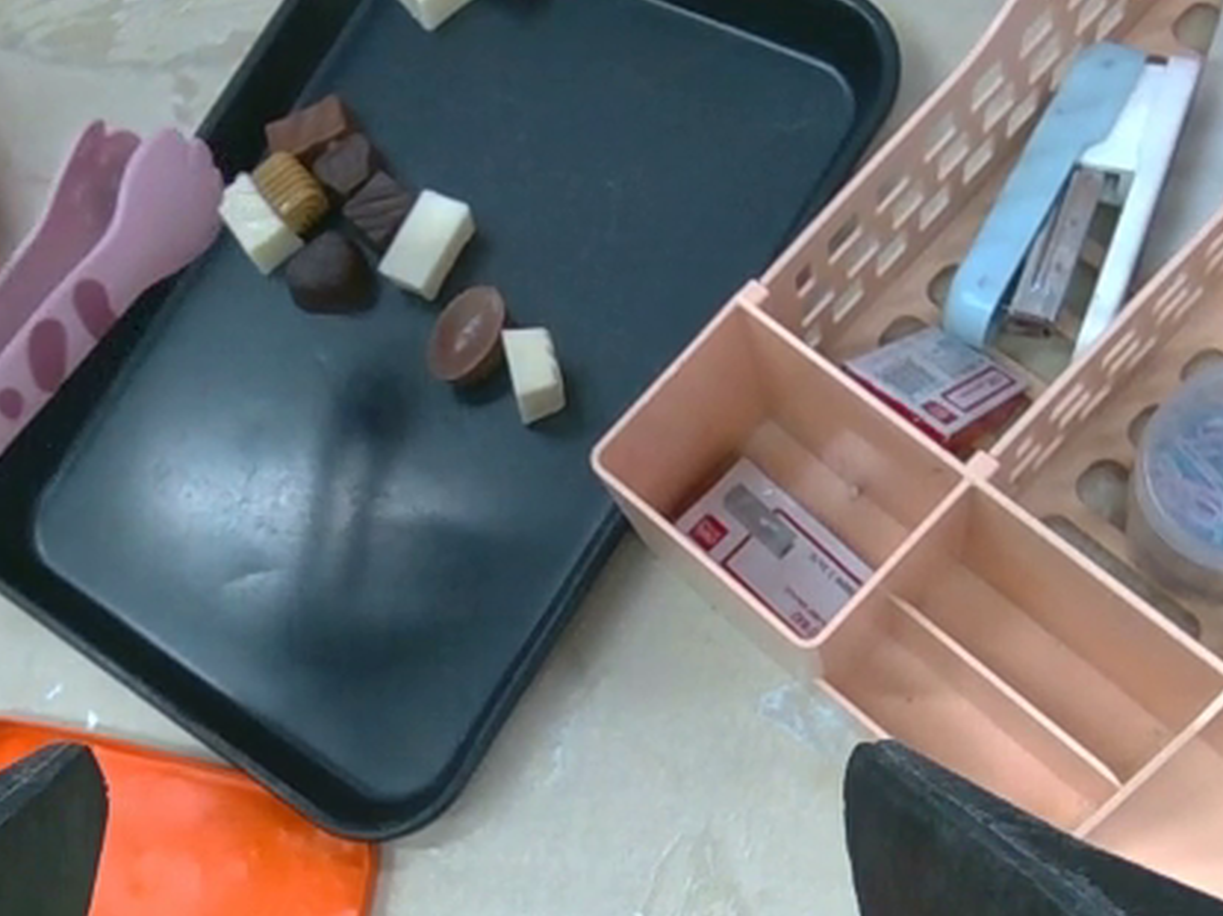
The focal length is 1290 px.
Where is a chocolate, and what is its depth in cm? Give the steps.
Location: (464, 351)
Edges: (460, 385), (472, 288)
Size in pixels = √((472 - 460)² + (385 - 288)²) = 98 px
Physical size ≈ 3.6 cm
Depth = focal length × physical size / size in pixels = 1290 × 3.6 / 98 = 47.4 cm
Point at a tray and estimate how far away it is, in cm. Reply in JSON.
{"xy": [299, 534], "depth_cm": 48.6}
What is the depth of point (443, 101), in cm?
50.7
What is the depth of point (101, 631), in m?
0.49
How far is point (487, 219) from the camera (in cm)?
49.1
